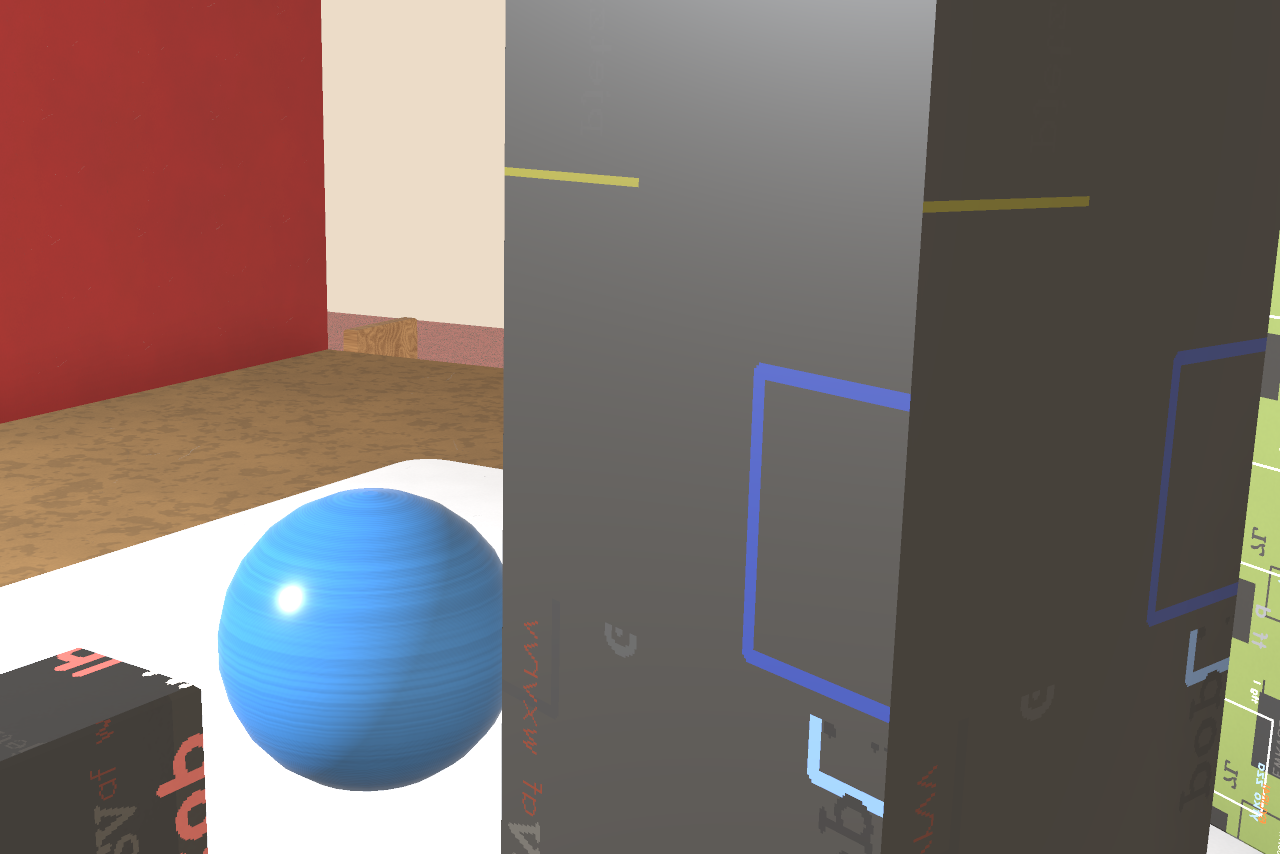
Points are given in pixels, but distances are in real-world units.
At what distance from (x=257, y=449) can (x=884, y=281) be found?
58.2cm

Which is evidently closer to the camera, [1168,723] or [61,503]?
[1168,723]

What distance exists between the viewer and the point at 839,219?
0.143 m

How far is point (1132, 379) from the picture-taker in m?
0.163

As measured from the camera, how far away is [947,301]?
5.49 inches

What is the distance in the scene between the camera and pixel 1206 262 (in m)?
0.169

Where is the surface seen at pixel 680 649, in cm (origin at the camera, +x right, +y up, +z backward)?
(0.5, -2.6, -16.9)

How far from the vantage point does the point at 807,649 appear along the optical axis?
153 millimetres

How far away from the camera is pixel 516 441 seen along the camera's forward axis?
0.190m

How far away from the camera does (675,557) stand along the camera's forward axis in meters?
0.168

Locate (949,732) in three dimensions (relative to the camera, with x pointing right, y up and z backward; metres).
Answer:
(0.032, -0.032, -0.153)

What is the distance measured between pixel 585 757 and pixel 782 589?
4.6 cm

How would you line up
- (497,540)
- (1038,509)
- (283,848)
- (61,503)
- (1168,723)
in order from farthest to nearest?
(61,503), (497,540), (283,848), (1168,723), (1038,509)

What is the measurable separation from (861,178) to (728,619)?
2.03 inches

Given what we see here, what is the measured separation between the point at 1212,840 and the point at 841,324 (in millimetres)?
242

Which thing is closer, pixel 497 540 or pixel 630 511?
pixel 630 511

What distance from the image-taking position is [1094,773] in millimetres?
173

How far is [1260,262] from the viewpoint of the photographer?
17.6 centimetres

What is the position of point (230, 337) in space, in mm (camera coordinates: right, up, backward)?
(-248, 54, -887)

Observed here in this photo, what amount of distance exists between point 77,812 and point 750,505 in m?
0.110

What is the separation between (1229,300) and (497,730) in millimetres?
252

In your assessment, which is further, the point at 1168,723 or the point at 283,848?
the point at 283,848

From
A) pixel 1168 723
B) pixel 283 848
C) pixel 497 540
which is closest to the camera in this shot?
pixel 1168 723
